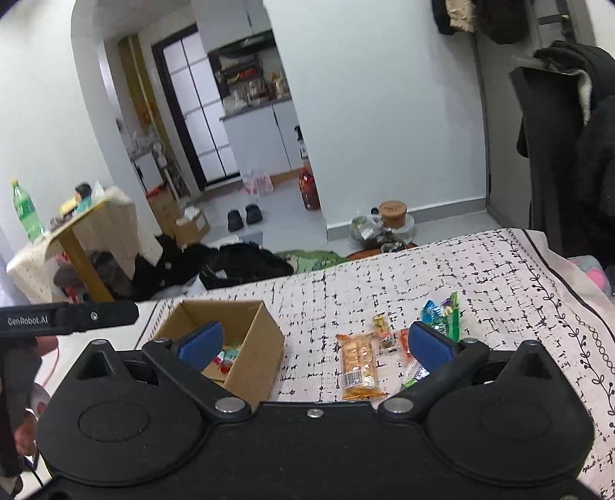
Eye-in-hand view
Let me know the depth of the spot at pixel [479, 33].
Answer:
approx. 86.3 cm
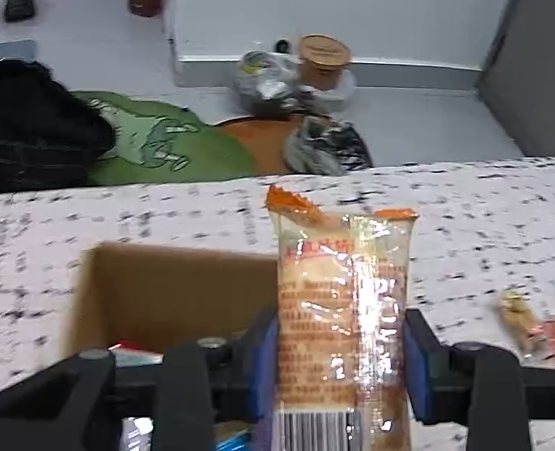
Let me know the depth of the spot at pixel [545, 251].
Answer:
approx. 44.4 cm
